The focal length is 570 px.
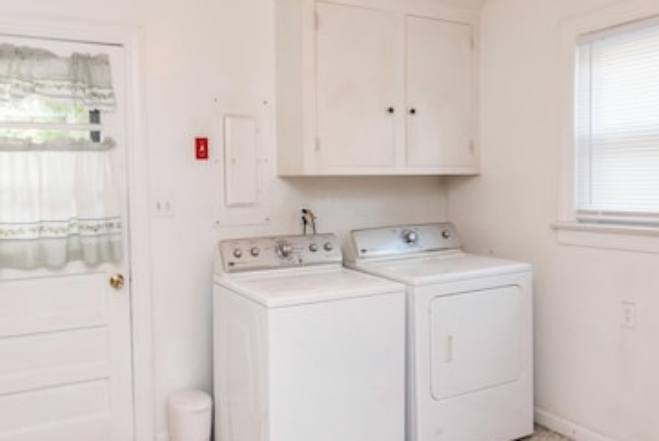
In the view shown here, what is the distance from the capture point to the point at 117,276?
284cm

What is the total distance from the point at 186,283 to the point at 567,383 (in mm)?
2065

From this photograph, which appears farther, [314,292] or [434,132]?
[434,132]

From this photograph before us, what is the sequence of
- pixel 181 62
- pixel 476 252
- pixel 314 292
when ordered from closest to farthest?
1. pixel 314 292
2. pixel 181 62
3. pixel 476 252

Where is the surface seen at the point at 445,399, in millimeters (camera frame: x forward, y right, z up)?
(2756, 548, -853)

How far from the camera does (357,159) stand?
3.06m

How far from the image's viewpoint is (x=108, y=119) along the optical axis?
2.77 metres

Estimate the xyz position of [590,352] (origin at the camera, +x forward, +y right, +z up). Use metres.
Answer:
(2.93, 1.31, -0.66)

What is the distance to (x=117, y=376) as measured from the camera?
112 inches

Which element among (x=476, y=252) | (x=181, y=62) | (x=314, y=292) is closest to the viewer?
(x=314, y=292)

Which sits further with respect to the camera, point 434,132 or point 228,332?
point 434,132

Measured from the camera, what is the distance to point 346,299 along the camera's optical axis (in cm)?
249

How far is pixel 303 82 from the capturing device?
290 cm

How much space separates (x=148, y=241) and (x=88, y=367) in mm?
676

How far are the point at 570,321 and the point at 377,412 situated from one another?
117 centimetres

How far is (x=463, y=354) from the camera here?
280 centimetres

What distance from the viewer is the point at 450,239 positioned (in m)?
3.47

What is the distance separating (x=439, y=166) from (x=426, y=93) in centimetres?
43

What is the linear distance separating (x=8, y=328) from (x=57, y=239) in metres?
0.46

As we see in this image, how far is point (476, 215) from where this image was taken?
3.57 m

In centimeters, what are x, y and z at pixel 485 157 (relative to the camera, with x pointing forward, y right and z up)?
(349, 94, 38)

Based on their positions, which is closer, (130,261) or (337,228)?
(130,261)

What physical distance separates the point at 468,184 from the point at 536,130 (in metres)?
0.60
